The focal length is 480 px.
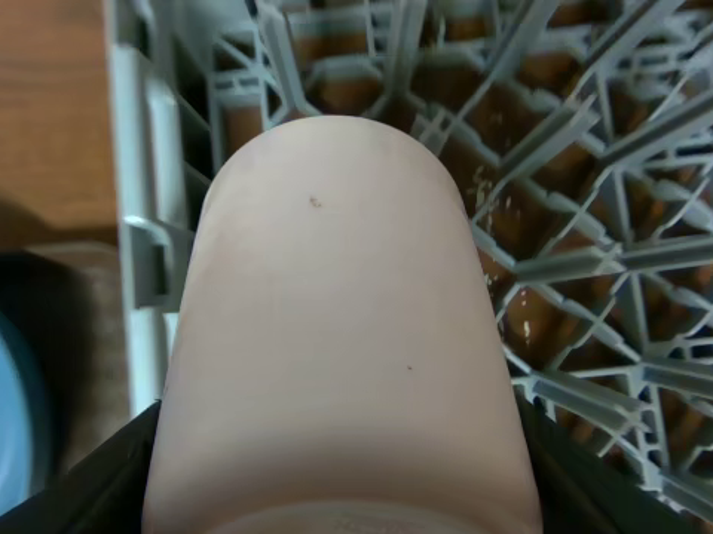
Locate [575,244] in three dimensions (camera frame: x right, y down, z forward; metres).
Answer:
(0.109, -0.012, 0.247)

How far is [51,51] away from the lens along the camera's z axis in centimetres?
27.4

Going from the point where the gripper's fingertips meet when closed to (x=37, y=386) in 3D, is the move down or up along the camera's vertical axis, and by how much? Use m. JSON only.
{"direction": "down", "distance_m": 0.027}

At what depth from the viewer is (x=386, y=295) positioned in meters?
0.075

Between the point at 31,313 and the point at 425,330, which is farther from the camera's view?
the point at 31,313

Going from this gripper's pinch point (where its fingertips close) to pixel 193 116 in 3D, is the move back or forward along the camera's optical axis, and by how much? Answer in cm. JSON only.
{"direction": "forward", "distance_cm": 12.4}

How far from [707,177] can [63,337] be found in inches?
13.63

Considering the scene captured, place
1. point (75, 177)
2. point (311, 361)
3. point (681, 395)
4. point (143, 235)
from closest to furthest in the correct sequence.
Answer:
point (311, 361) → point (143, 235) → point (681, 395) → point (75, 177)

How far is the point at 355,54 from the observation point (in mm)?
257

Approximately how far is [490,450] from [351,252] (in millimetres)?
35

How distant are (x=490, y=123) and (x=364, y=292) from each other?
0.699ft

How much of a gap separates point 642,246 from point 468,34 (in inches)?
5.45

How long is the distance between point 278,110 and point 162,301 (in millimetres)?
130

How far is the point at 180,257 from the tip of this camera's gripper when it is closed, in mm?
121

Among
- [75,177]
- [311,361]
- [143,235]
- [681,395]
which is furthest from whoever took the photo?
[75,177]

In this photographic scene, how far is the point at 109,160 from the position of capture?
0.269 m

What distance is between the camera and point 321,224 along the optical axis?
0.080m

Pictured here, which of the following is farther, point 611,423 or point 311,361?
point 611,423

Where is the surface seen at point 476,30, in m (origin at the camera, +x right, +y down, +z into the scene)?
(0.063, -0.125, 0.256)

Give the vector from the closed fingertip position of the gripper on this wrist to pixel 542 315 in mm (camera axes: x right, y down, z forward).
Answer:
(101, -10, 158)

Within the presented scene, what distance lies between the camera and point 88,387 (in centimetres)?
25.5

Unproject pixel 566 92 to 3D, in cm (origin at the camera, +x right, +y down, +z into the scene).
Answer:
(10.8, -9.0, 25.3)

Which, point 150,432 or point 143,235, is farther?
point 143,235

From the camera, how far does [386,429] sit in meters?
0.063

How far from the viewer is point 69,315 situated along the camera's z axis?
0.259 m

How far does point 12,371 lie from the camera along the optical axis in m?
0.212

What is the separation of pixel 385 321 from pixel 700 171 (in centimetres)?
24.5
